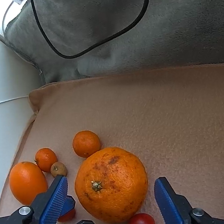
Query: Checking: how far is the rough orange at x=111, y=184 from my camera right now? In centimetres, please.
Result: ~12.6 centimetres
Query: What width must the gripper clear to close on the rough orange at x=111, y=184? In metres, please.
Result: ~0.066 metres
